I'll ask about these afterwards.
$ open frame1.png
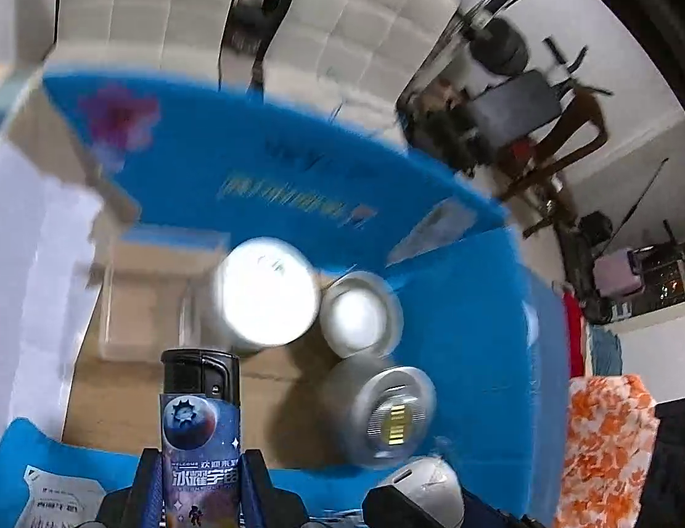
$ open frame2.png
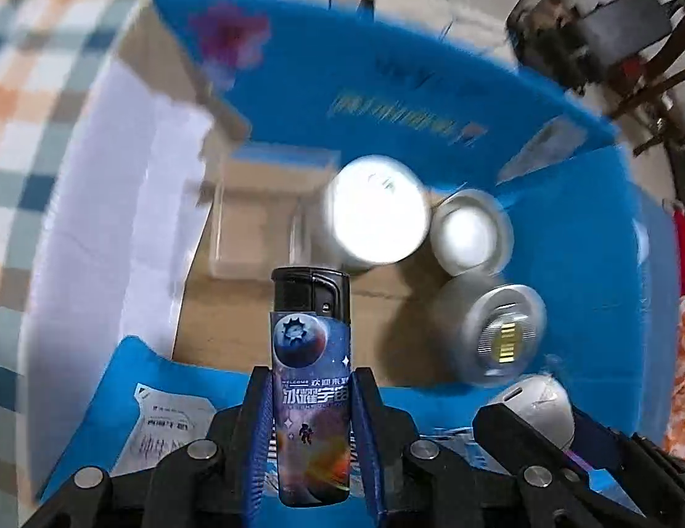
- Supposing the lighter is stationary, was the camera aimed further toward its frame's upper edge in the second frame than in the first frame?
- No
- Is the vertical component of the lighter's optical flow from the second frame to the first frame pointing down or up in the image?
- Down
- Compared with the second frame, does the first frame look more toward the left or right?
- Right
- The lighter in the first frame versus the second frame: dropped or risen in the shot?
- Dropped
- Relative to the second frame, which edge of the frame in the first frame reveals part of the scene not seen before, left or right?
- Right
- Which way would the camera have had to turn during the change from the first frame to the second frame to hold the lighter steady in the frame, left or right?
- Right
